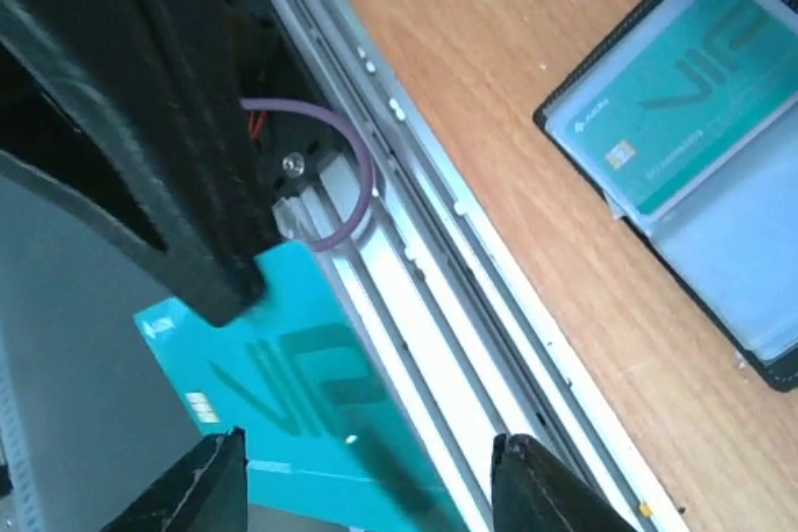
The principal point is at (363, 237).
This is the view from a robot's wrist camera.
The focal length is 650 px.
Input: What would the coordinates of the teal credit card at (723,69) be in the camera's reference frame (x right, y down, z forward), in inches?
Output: 5.6, -2.6, 9.9
